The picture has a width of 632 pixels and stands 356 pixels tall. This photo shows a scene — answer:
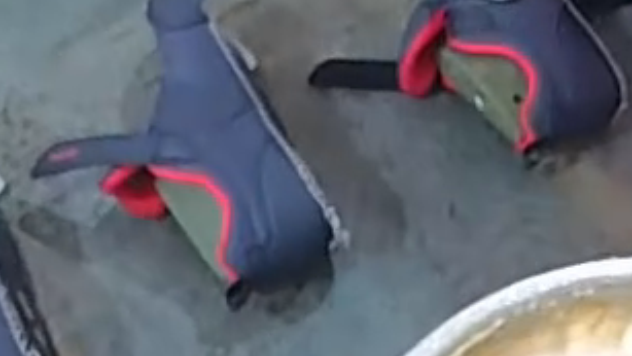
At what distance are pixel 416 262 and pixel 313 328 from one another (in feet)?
0.271

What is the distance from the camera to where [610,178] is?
81.5 cm

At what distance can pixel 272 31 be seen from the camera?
0.934m

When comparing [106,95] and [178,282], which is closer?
[178,282]

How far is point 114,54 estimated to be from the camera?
0.905m

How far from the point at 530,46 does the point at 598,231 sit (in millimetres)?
130

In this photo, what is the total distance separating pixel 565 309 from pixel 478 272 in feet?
0.549

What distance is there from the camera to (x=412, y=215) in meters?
0.810

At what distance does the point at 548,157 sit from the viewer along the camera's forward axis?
0.824 metres

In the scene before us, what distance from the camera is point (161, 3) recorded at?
0.838 m

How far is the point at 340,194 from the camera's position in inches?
32.39

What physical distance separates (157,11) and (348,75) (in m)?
0.140

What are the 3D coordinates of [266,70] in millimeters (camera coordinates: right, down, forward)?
(-36, -79, 901)

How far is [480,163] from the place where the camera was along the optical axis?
0.825m

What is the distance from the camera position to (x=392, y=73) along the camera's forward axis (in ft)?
2.835

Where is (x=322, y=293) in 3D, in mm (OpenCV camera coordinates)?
(4, 74, 776)

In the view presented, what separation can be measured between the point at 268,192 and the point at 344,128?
0.131m

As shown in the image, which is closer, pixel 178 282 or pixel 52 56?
pixel 178 282

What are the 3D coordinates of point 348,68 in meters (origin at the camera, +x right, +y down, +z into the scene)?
(0.024, -0.078, 0.867)

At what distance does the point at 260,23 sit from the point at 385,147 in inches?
6.45

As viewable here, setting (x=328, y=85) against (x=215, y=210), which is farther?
(x=328, y=85)
